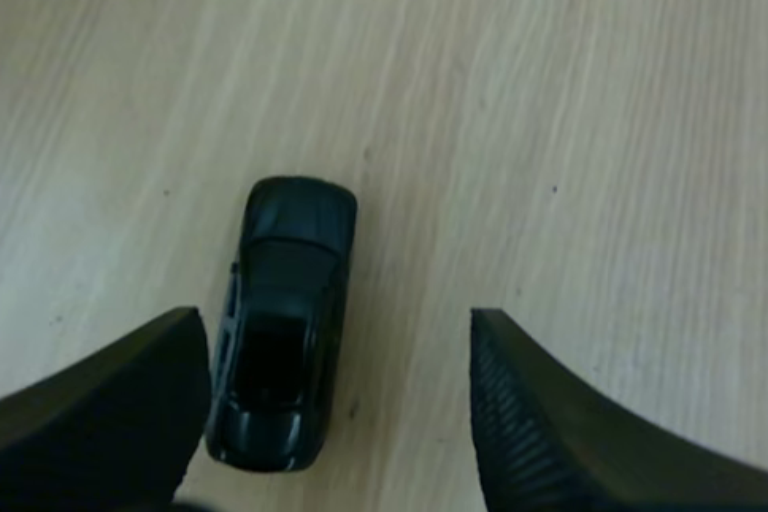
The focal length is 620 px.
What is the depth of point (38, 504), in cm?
7.2
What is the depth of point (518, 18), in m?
0.18
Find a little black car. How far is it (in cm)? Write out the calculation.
Location: (283, 317)
Edge pixels: (261, 470), (301, 177)
Apparent size = sqrt((301 - 261)**2 + (470 - 177)**2) = 296 px
Real size ~ 6.6 cm
Distance from the camera = focal length * real size / apparent size = 620 * 6.6 / 296 = 13.8 cm
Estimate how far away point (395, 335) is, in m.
0.16
